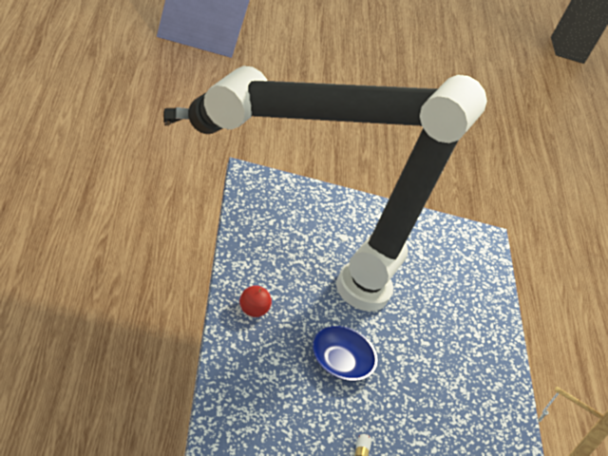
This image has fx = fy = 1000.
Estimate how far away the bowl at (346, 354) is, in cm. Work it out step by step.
True size ~ 13.8 cm
Endpoints: (314, 338), (374, 368)
Apparent size = sqrt((374 - 314)**2 + (368 - 338)**2) = 67 px
Distance from the camera = focal length * true size / apparent size = 1000 * 13.8 / 67 = 206.0 cm
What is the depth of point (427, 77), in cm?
416.5
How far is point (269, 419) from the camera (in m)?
1.909
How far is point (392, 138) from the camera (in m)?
3.781
